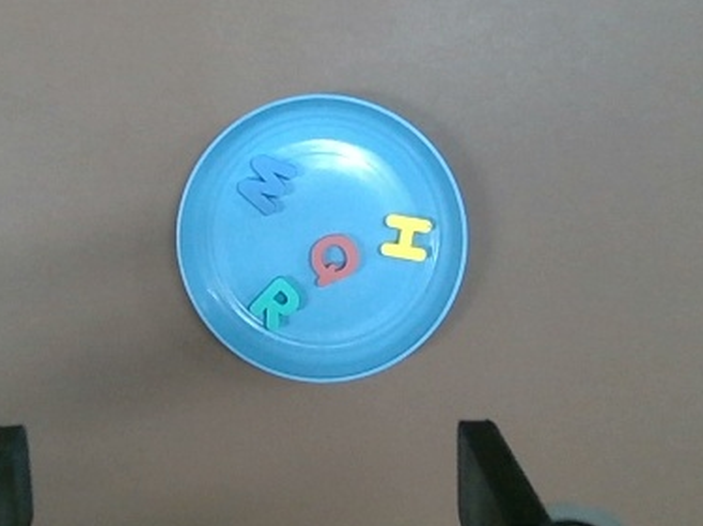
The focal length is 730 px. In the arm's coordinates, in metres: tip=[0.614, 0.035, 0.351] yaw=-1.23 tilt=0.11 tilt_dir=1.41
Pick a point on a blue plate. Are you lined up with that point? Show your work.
Blue plate: pixel (320, 220)
Spot straight below the gripper: (324, 222)
Offset right in the image ≈ -0.002 m
Offset up in the image ≈ 0.001 m
Image right, in the arm's axes = (cos(yaw), sin(yaw)) = (cos(-1.23), sin(-1.23)) = (0.334, -0.942)
Image up, in the arm's axes = (-sin(yaw), cos(yaw)) = (0.942, 0.334)
Move = offset right * image right + offset up * image up = -0.002 * (0.334, -0.942) + 0.001 * (0.942, 0.334) = (0.000, 0.002) m
Target = tip + move = (0.614, 0.035) + (0.000, 0.002) = (0.614, 0.037) m
Length of the move = sqrt(0.000^2 + 0.002^2) = 0.002 m
Lined up (within 0.02 m)? 0.002 < 0.02, so yes
